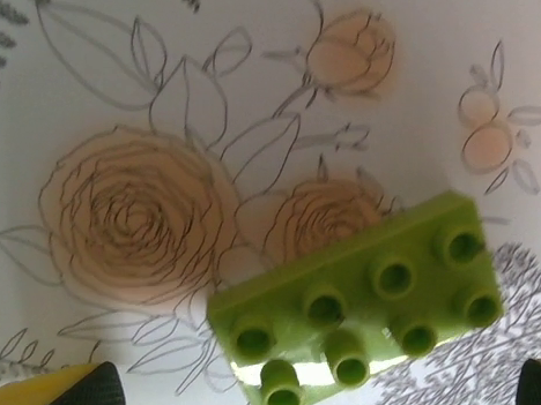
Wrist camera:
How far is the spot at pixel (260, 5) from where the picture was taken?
9 cm
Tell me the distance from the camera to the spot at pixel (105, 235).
10 cm
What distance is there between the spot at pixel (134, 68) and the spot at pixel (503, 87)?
8 cm
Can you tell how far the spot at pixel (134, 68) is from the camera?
9 cm
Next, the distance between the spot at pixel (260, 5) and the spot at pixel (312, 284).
6 cm
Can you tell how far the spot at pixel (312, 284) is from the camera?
9 cm
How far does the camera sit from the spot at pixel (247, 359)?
9 cm
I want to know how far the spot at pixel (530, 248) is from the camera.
11 cm
